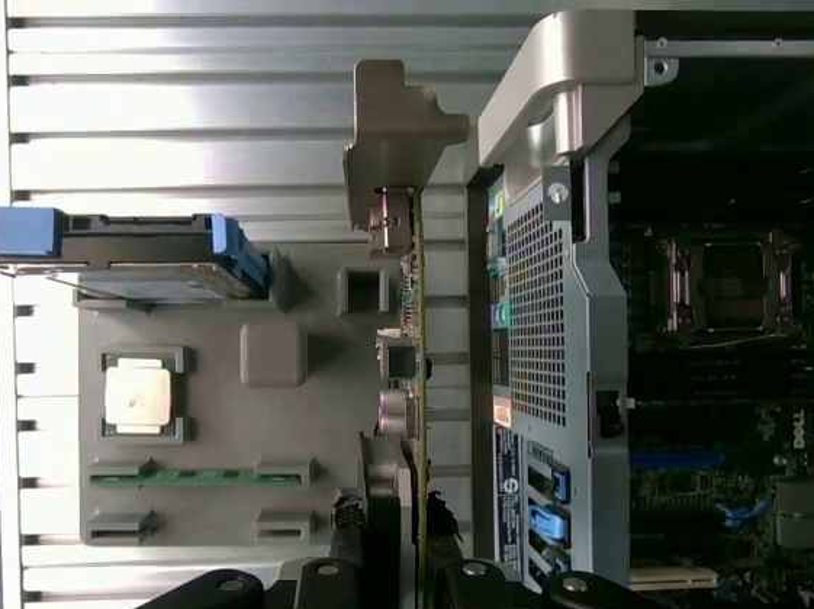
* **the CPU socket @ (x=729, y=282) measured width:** 0.087 m
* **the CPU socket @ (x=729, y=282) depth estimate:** 0.387 m
